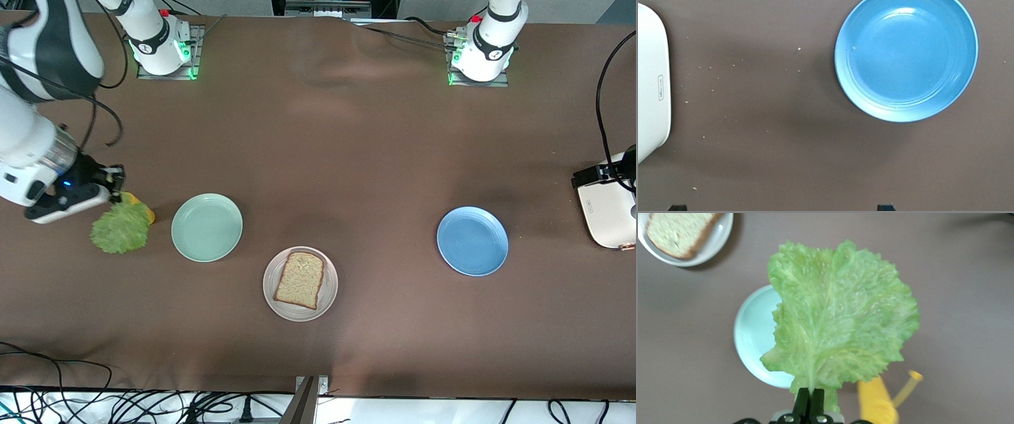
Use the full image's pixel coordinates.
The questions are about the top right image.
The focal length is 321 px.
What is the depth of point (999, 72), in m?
0.475
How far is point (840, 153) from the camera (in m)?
0.523
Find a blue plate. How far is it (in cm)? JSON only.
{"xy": [906, 51], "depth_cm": 46.6}
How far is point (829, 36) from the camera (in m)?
0.471
